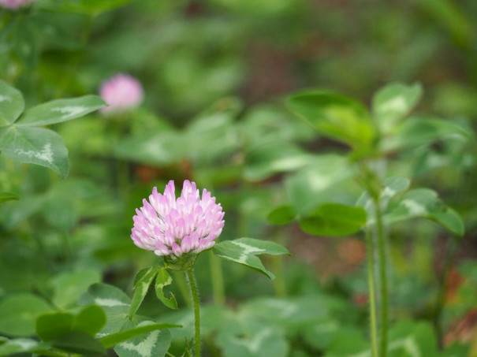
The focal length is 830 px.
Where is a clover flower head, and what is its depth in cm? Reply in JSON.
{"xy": [177, 221], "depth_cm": 22.5}
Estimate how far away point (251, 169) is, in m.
0.297
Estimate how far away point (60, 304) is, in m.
0.291
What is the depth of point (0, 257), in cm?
32.7
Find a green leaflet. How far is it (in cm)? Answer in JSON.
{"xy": [248, 252], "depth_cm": 23.3}
